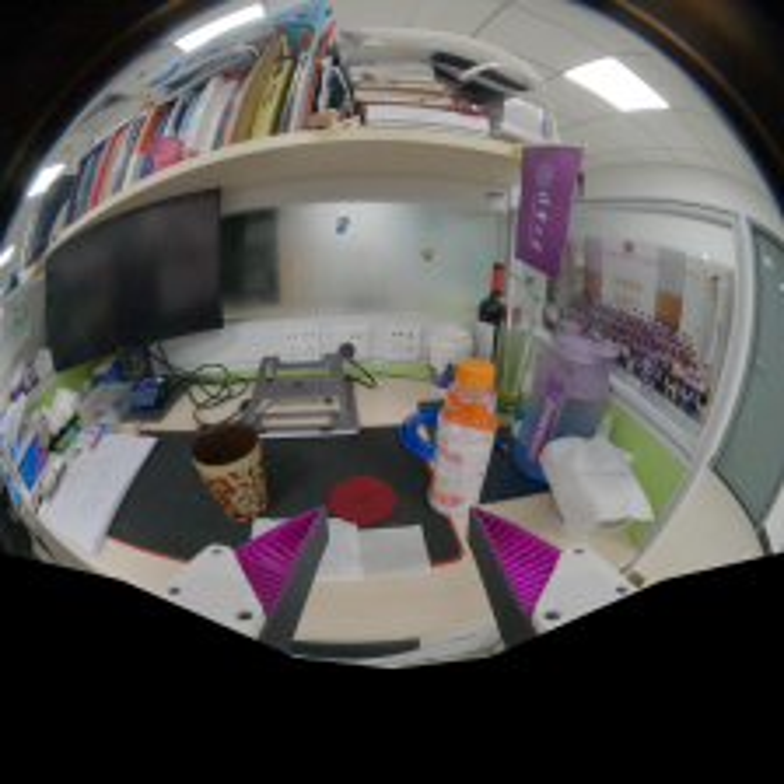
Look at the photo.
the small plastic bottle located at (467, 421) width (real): 5.4 cm
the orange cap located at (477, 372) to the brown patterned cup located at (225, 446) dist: 31.0 cm
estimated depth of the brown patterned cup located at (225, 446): 34.2 cm
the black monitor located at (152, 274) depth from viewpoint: 45.3 cm
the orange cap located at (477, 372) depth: 27.2 cm
